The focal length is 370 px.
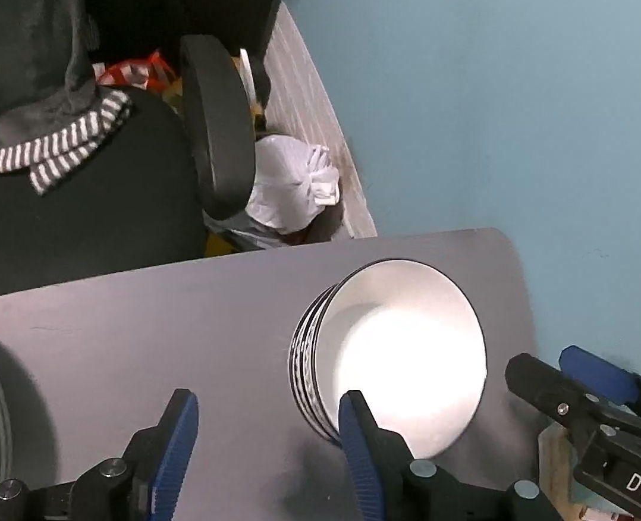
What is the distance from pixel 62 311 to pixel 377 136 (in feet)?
1.735

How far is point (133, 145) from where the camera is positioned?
1.581 feet

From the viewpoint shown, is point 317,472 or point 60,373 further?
point 317,472

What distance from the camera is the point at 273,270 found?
270mm

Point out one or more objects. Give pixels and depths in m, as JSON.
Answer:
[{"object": "bowls", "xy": [393, 361], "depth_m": 0.236}]

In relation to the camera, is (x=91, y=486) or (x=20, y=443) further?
(x=20, y=443)

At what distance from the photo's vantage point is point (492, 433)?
29.8 centimetres

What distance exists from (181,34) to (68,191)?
60.3 cm

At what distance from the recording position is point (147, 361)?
221mm

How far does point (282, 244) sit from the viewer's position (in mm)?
761

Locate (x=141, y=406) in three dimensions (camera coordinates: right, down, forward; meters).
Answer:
(-0.120, 0.098, 0.211)

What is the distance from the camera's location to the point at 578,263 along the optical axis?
29.3 cm

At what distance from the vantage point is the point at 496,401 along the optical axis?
0.309 m

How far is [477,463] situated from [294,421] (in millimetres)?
192

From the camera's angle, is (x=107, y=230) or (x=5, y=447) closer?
(x=5, y=447)

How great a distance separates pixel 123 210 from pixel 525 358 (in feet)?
1.632

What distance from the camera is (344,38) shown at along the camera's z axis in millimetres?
591

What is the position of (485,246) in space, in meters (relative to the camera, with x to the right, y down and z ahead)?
(0.171, -0.018, 0.351)
